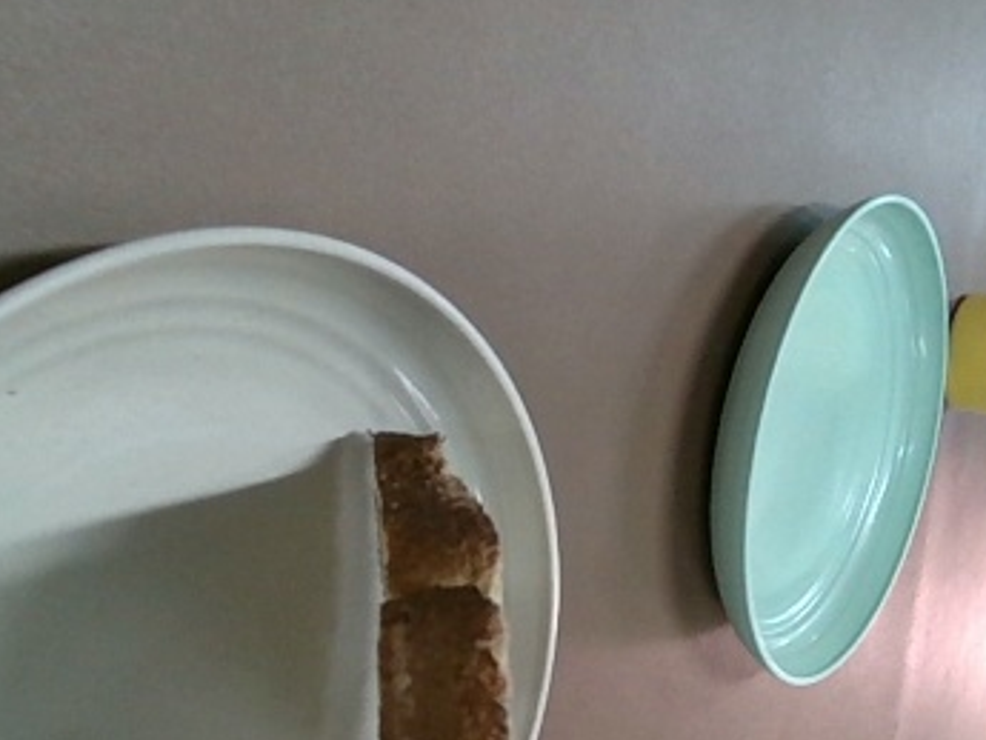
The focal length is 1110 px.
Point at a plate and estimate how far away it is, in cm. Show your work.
Position in the image: (827, 438)
Edge pixels: (776, 674), (881, 199)
Size in pixels = sqrt((881 - 776)**2 + (674 - 199)**2) = 486 px
Actual size ~ 19.3 cm
Depth = focal length * actual size / size in pixels = 1110 * 19.3 / 486 = 44.1 cm
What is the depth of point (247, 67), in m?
0.214
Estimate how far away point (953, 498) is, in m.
0.681
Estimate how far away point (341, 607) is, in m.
0.251
